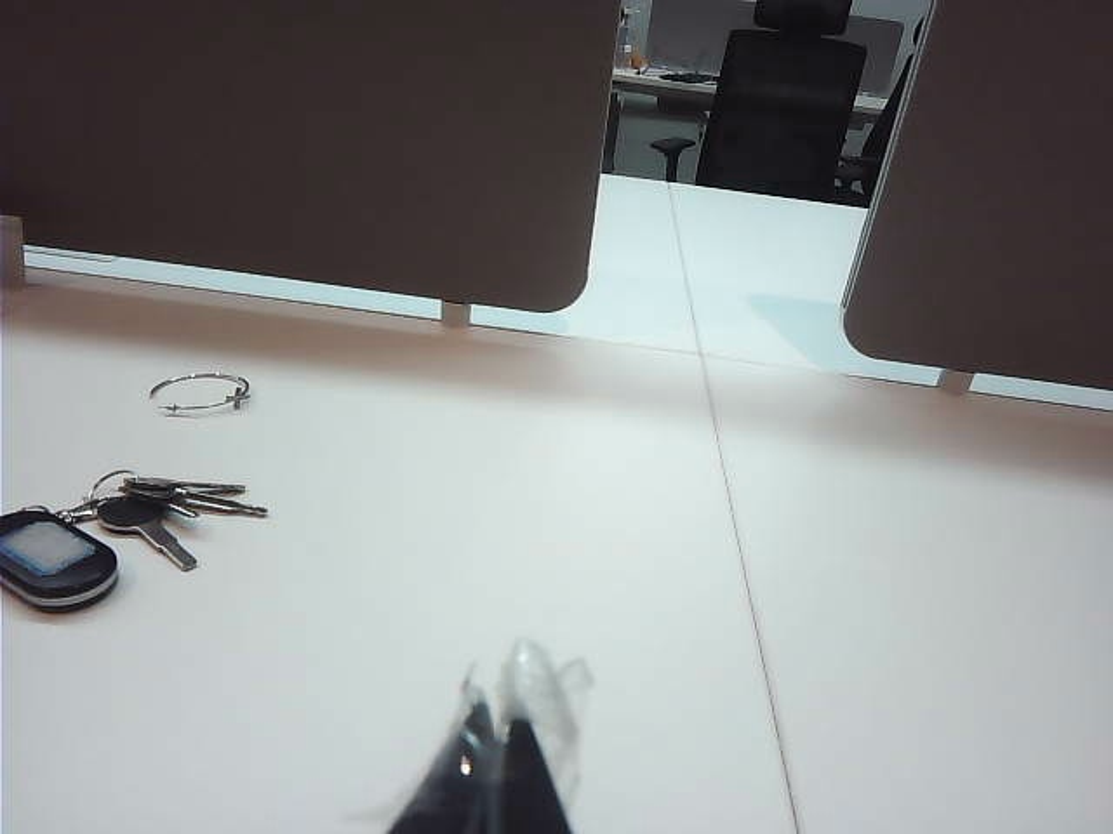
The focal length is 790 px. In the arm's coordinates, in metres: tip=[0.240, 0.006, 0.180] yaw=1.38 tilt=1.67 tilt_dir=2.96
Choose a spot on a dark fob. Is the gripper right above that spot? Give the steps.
Dark fob: at (54, 558)
Where the gripper would land: below the image
Error right in the image ~ -0.198 m
Error up in the image ~ 0.209 m
Image right, in the arm's axes = (cos(yaw), sin(yaw)) = (cos(1.38), sin(1.38)) = (0.190, 0.982)
Image up, in the arm's axes = (-sin(yaw), cos(yaw)) = (-0.982, 0.190)
Move = error right * image right + error up * image up = -0.198 * (0.190, 0.982) + 0.209 * (-0.982, 0.190) = (-0.243, -0.155) m
Target = tip + move = (0.240, 0.006) + (-0.243, -0.155) = (-0.003, -0.149) m
Length of the move = sqrt((-0.243)**2 + (-0.155)**2) = 0.288 m
Lined up (within 0.02 m)? 0.288 >= 0.02, so no
